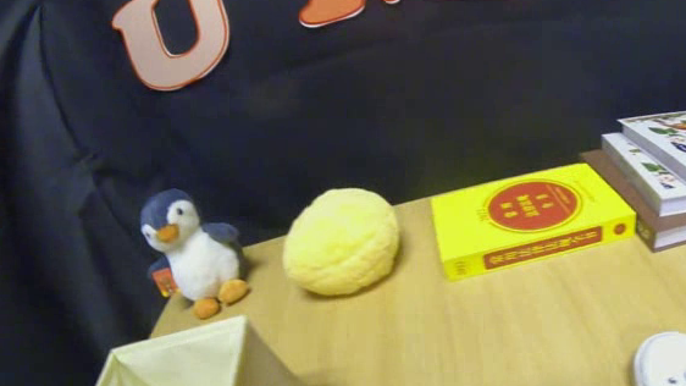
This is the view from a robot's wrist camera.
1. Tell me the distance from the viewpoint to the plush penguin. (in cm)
60.8 cm or so.
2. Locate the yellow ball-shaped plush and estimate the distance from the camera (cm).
(342, 242), 48.5 cm
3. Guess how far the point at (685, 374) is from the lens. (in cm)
18.0 cm or so.
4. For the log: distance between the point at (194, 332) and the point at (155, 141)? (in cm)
approx 72.5 cm
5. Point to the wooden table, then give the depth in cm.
(513, 356), 32.4 cm
